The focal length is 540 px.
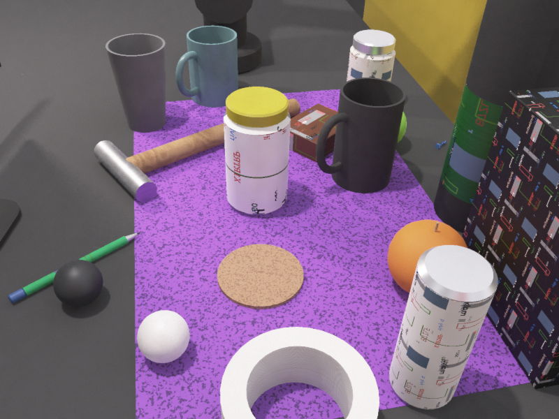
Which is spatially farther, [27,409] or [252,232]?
[252,232]

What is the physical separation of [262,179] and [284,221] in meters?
0.059

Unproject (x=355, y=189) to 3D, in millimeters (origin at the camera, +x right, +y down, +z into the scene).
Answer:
(90, -24, 648)

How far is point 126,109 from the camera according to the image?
28.49 inches

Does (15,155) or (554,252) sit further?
(15,155)

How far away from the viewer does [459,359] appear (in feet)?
1.276

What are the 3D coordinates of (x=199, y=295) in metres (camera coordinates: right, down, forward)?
(-0.076, 0.082, 0.517)

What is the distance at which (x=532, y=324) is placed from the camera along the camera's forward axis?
0.440m

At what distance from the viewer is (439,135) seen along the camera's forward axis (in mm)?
759

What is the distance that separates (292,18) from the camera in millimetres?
1102

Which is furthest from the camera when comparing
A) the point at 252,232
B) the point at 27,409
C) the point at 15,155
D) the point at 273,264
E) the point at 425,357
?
the point at 15,155

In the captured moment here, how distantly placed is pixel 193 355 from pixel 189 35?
19.15 inches

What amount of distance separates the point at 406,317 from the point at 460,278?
5.7 cm

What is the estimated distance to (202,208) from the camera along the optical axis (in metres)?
0.619

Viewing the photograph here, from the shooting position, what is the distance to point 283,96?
1.847 ft

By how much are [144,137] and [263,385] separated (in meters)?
0.420

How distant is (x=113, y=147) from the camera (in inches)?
26.18
